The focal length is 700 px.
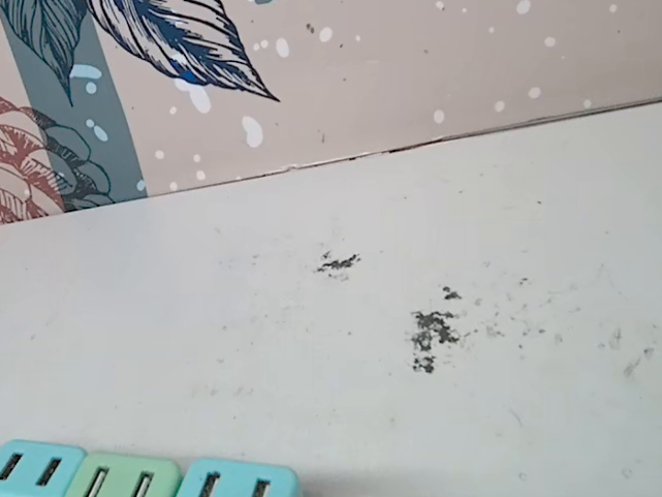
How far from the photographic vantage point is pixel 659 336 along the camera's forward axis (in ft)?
1.208

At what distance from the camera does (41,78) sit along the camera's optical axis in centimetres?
59.8

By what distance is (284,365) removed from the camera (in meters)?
0.398

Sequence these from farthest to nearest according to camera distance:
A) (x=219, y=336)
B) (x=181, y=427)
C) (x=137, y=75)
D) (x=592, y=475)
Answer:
(x=137, y=75)
(x=219, y=336)
(x=181, y=427)
(x=592, y=475)

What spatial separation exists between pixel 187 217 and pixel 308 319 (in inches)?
7.03

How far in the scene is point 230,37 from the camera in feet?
1.907

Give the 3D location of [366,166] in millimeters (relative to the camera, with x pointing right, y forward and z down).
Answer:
(25, 568, -64)

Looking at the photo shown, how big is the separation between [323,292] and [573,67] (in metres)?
0.301

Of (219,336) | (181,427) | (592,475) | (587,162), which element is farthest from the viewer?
(587,162)

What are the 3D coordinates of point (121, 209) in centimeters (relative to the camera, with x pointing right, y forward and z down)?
(-18.7, 59.3, -3.3)

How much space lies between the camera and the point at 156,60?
23.24 inches

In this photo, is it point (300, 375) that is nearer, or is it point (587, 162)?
point (300, 375)

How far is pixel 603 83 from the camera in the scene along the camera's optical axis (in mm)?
597

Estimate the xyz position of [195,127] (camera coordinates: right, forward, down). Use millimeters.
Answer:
(-127, 619, -104)

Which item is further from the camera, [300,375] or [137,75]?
[137,75]

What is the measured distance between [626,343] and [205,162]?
39.2cm

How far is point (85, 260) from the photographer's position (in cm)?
52.9

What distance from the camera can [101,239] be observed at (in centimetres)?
55.3

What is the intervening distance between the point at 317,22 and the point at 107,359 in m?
0.312

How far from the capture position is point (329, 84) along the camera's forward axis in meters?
0.601

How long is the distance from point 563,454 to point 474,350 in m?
0.072

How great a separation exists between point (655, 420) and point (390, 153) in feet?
0.984

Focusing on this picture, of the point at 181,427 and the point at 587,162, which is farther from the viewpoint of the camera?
the point at 587,162
